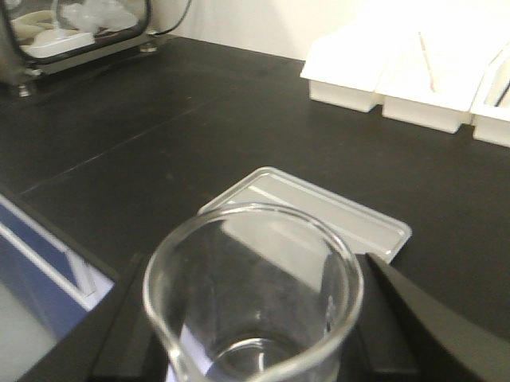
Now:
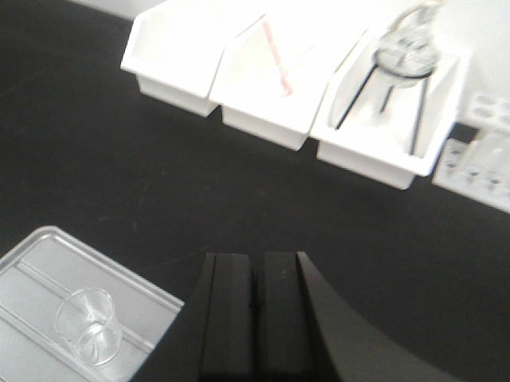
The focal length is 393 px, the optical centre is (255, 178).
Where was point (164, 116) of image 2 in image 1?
[332, 112]
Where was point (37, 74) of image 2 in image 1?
[231, 90]
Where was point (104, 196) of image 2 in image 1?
[299, 155]
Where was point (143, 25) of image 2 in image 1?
[317, 46]
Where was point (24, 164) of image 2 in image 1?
[237, 137]
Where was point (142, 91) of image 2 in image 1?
[311, 97]
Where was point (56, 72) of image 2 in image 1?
[244, 88]
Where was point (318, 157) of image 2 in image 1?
[474, 137]
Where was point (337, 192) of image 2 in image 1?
[497, 160]
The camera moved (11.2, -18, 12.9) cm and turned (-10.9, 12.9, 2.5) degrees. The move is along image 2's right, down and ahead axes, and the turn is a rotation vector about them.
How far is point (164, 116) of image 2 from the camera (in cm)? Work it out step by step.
Match in image 1: (332, 112)
Lens distortion: small
With the camera's turn undone = (332, 112) rotated by (10.9, -12.9, -2.5) degrees = (239, 32)
Shift in y = 32 − 116 = -84 px
Pixels from centre = 32 − 178 = -146 px
Depth = (focal length × move down − pixels from centre × move ahead) / shift = (393 × (-18) − (-146) × 12.9) / (-84) = (-7074 − (-1883.4)) / (-84) = -5190.6 / (-84) = 61.8 cm
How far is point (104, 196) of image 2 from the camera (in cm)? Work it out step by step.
Match in image 1: (299, 155)
Lens distortion: small
With the camera's turn undone = (299, 155) rotated by (10.9, -12.9, -2.5) degrees = (207, 78)
Shift in y = 78 − 196 = -118 px
Pixels from centre = 78 − 178 = -100 px
Depth = (focal length × move down − pixels from centre × move ahead) / shift = (393 × (-18) − (-100) × 12.9) / (-118) = (-7074 − (-1290)) / (-118) = -5784 / (-118) = 49.0 cm
